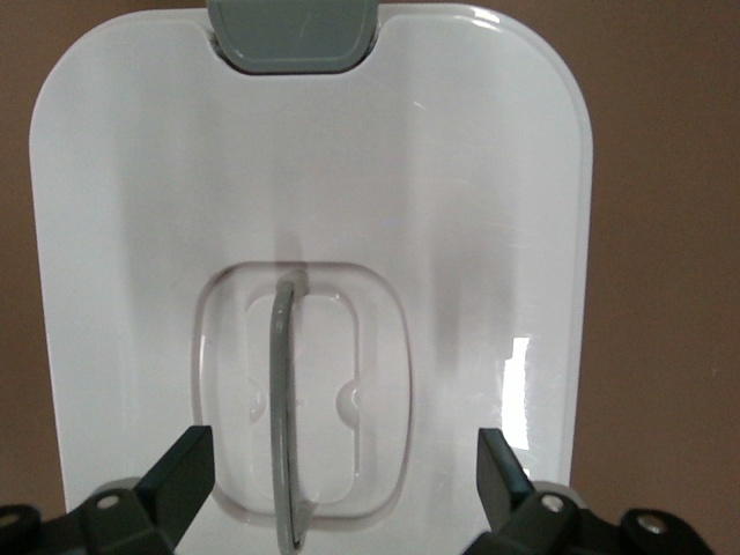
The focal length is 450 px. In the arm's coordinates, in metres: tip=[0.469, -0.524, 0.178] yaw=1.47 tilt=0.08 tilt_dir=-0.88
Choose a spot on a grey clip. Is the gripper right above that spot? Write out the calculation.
Grey clip: at (266, 35)
Going straight down, the gripper lands at: (353, 415)
Gap right in the image: about -0.028 m
Gap up in the image: about 0.153 m
Image right, in the arm's axes = (cos(yaw), sin(yaw)) = (cos(1.47), sin(1.47)) = (0.101, 0.995)
Image up, in the arm's axes = (-sin(yaw), cos(yaw)) = (-0.995, 0.101)
Move = gap right * image right + gap up * image up = -0.028 * (0.101, 0.995) + 0.153 * (-0.995, 0.101) = (-0.155, -0.012) m
Goal = tip + move = (0.469, -0.524) + (-0.155, -0.012) = (0.314, -0.536) m
Length of the move = sqrt((-0.155)^2 + (-0.012)^2) = 0.155 m
Lined up (within 0.02 m)? 0.155 >= 0.02, so no
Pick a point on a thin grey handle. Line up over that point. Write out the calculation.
Thin grey handle: at (294, 509)
Going straight down, the gripper lands at: (353, 415)
Gap right in the image: about -0.028 m
Gap up in the image: about -0.043 m
Image right, in the arm's axes = (cos(yaw), sin(yaw)) = (cos(1.47), sin(1.47)) = (0.101, 0.995)
Image up, in the arm's axes = (-sin(yaw), cos(yaw)) = (-0.995, 0.101)
Move = gap right * image right + gap up * image up = -0.028 * (0.101, 0.995) + (-0.043) * (-0.995, 0.101) = (0.040, -0.032) m
Goal = tip + move = (0.469, -0.524) + (0.040, -0.032) = (0.509, -0.556) m
Length of the move = sqrt(0.040^2 + (-0.032)^2) = 0.051 m
Lined up to begin with (within 0.02 m)? 0.051 >= 0.02, so no
